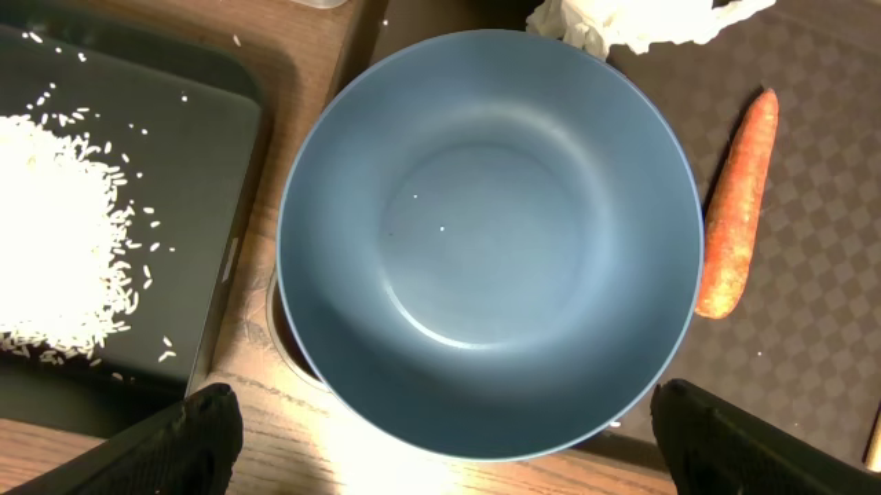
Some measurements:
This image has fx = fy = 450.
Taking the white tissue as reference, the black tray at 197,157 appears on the left side in the photo.
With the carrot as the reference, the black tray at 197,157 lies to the left in the picture.
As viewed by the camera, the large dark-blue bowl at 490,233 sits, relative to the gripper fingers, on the right.
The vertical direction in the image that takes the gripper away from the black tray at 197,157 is down.
